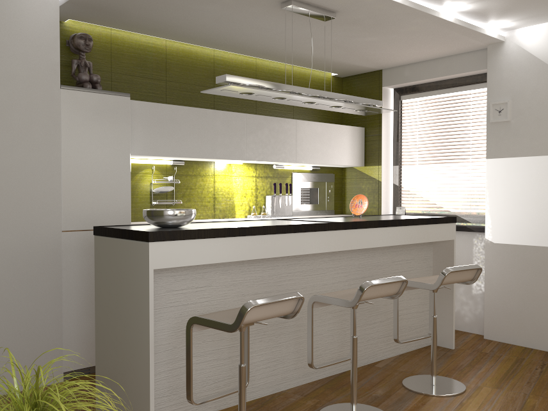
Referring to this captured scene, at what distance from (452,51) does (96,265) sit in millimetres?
3862

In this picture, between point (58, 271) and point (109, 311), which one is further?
point (58, 271)

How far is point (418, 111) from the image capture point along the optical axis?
6.08m

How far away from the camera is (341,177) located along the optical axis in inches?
260

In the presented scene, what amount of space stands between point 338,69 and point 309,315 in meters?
3.55

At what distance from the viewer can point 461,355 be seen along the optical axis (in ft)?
15.3

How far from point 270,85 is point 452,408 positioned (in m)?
2.37

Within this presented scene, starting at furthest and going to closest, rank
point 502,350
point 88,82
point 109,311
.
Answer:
point 502,350, point 88,82, point 109,311

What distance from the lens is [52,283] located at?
154 inches

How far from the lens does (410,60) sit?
5753 millimetres

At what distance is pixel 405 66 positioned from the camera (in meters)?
5.96

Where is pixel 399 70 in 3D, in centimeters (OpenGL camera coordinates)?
(132, 142, -602)

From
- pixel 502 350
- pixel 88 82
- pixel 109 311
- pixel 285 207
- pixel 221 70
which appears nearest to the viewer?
pixel 109 311

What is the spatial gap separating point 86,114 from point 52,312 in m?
1.41

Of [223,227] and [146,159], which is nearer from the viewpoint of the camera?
[223,227]

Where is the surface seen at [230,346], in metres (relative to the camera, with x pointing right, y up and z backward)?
(-0.27, -0.87, -3.51)

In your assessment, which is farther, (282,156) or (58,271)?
(282,156)

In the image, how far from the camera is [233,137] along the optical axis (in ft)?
16.8

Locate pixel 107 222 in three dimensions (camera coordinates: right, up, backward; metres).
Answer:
(-1.23, -0.13, -4.17)

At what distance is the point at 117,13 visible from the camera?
13.8ft

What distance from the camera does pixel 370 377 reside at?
4108mm

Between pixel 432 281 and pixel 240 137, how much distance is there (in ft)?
7.31

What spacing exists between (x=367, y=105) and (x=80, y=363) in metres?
2.84
